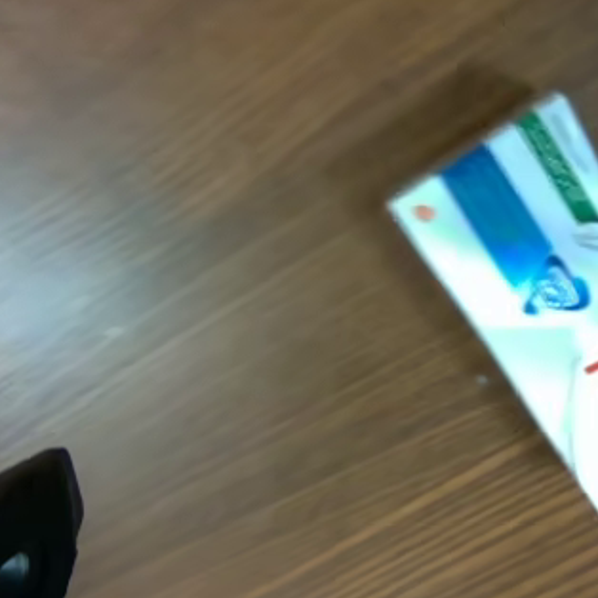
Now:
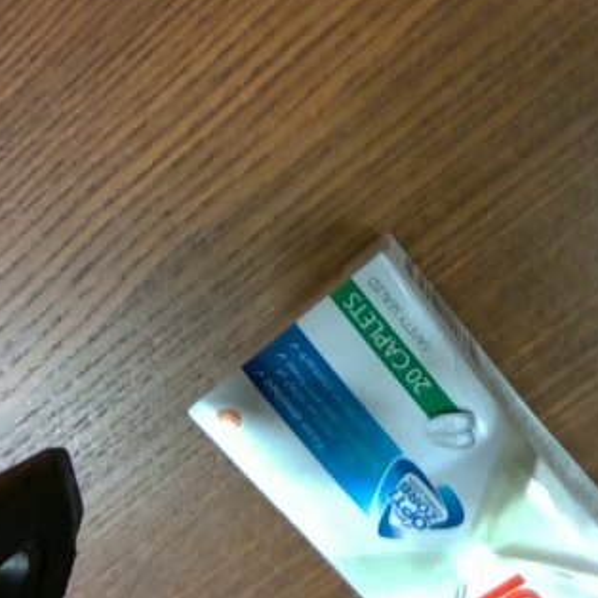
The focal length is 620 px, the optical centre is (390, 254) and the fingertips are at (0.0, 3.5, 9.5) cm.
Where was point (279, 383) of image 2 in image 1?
[467, 188]
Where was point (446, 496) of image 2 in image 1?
[580, 285]
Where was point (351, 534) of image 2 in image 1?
[502, 310]
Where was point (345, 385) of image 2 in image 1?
[517, 194]
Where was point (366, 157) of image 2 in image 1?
[534, 25]
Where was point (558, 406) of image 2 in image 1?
out of view
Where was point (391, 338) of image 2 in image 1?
[560, 160]
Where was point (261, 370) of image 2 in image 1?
[455, 177]
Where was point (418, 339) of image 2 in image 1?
[580, 164]
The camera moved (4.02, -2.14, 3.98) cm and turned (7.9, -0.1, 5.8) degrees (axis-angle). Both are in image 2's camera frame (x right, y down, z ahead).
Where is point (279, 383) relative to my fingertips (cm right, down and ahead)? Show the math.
Same point in image 1: (467, 188)
Lens distortion: small
Corrected for the turn = (467, 188) rotated by (-7.9, 0.1, -5.8) degrees = (465, 266)
Shift in x = 465 − 279 = 186 px
Pixels from centre = 465 − 390 = 75 px
Depth = (focal length × move right − pixels from centre × move ahead) / shift = (620 × 4.02 − 75 × 3.98) / 186 = (2492.4 − 298.5) / 186 = 2193.9 / 186 = 11.8 cm
Right of the camera = (x − centre x) × depth / focal length = (279 − 390) × 11.8 / 620 = -2.1 cm
Down from the camera = (y − centre y) × depth / focal length = (383 − 254) × 11.8 / 620 = 2.5 cm
Offset = (right, down, depth) − fingertips = (-2.1, 2.5, 11.8) − (0.0, 3.5, 9.5) = (-2.1, -1.0, 2.3) cm
Between the fingers? no
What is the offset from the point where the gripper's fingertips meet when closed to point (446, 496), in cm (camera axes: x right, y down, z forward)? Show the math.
Same point in image 1: (580, 285)
Lens distortion: small
Corrected for the turn = (580, 285) rotated by (-7.9, 0.1, -5.8) degrees = (590, 352)
Shift in x = 590 − 446 = 144 px
Pixels from centre = 590 − 390 = 200 px
Depth = (focal length × move right − pixels from centre × move ahead) / shift = (620 × 4.02 − 200 × 3.98) / 144 = (2492.4 − 796) / 144 = 1696.4 / 144 = 11.8 cm
Right of the camera = (x − centre x) × depth / focal length = (446 − 390) × 11.8 / 620 = 1.1 cm
Down from the camera = (y − centre y) × depth / focal length = (496 − 254) × 11.8 / 620 = 4.6 cm
Offset = (right, down, depth) − fingertips = (1.1, 4.6, 11.8) − (0.0, 3.5, 9.5) = (1.1, 1.1, 2.3) cm
Between the fingers? no
